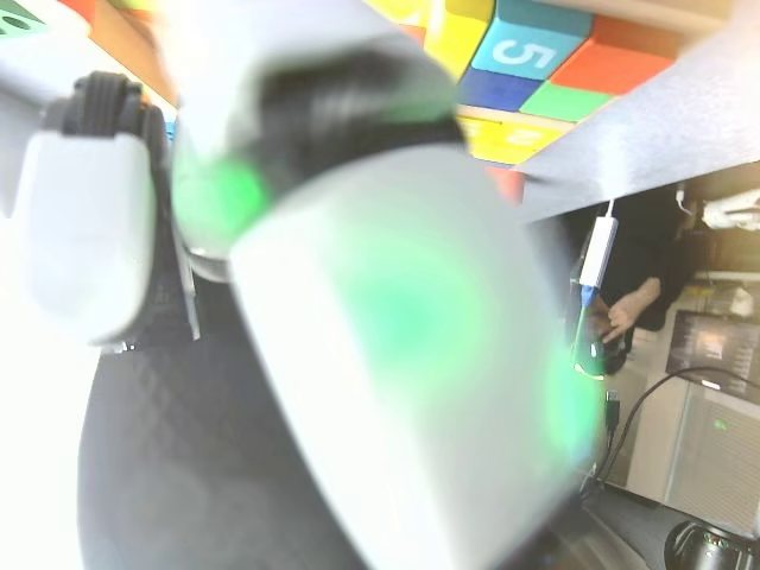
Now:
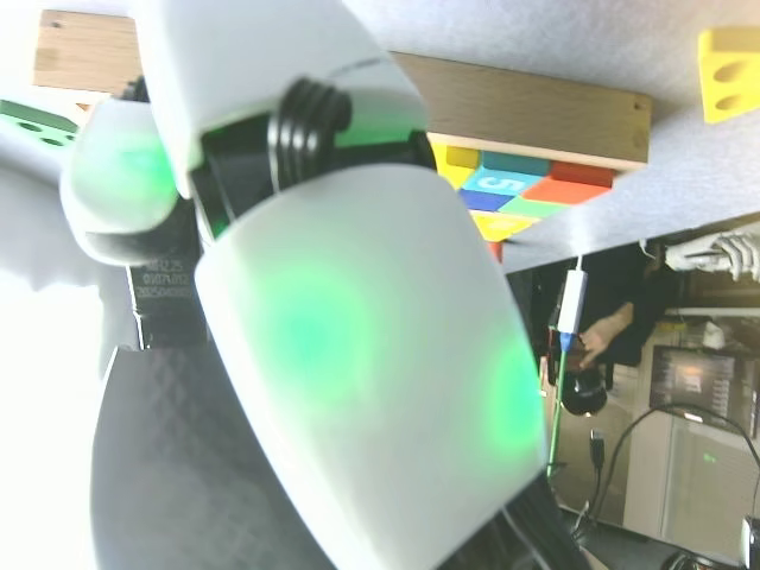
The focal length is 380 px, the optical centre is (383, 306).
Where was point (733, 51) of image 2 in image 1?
out of view
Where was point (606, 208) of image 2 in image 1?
[652, 129]
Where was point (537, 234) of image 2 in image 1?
[565, 168]
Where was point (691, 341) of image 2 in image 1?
[717, 307]
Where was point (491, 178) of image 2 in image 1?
[510, 43]
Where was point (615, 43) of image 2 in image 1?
out of view
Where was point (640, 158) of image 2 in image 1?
[719, 11]
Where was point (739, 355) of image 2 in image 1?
out of view
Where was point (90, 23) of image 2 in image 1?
out of view
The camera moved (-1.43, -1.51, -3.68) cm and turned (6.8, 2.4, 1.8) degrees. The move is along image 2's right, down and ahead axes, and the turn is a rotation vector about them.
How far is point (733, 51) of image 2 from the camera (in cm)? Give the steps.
Same point in image 1: out of view, so can't triangulate
Depth ≈ 11.1 cm
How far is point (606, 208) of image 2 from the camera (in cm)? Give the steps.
Same point in image 1: (652, 129)
Lens distortion: too large to triangulate
Depth ≈ 30.1 cm
